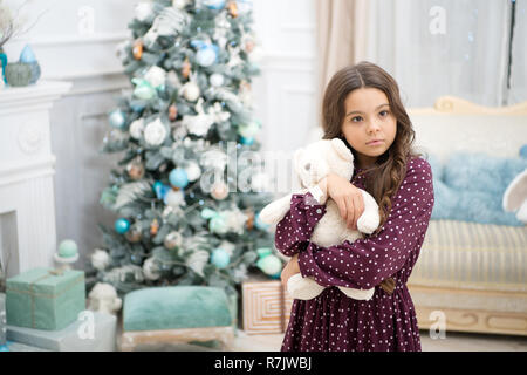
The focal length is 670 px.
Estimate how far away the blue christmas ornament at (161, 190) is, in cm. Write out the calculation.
Opposite edges: (153, 184), (167, 192)
Physical span ≈ 8.1 cm
Span in pixels = √((167 - 153)² + (192 - 184)²) = 16 px
Distance from the camera = focal length × physical span / span in pixels = 670 × 8.1 / 16 = 339.2 cm
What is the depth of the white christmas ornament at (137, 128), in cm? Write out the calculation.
Opposite edges: (141, 117), (136, 139)
Physical span ≈ 10.7 cm
Span in pixels = √((141 - 136)² + (139 - 117)²) = 23 px
Distance from the camera = focal length × physical span / span in pixels = 670 × 10.7 / 23 = 311.7 cm
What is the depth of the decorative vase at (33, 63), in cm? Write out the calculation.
Opposite edges: (22, 48), (38, 80)
Physical span ≈ 15.7 cm
Span in pixels = √((38 - 22)² + (80 - 48)²) = 36 px
Distance from the camera = focal length × physical span / span in pixels = 670 × 15.7 / 36 = 292.2 cm
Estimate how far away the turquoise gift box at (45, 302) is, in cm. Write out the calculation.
Opposite edges: (5, 298), (85, 298)
Physical span ≈ 33.2 cm
Span in pixels = 85 - 5 = 80 px
Distance from the camera = focal length × physical span / span in pixels = 670 × 33.2 / 80 = 278.1 cm
